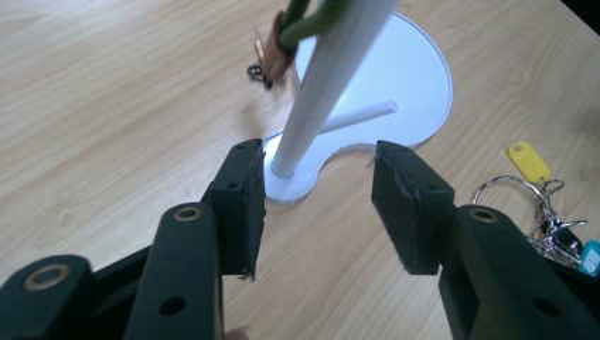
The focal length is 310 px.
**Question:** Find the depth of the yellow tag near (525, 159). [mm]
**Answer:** That's 318 mm.

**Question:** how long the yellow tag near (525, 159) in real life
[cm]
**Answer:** Looks like 4.7 cm.

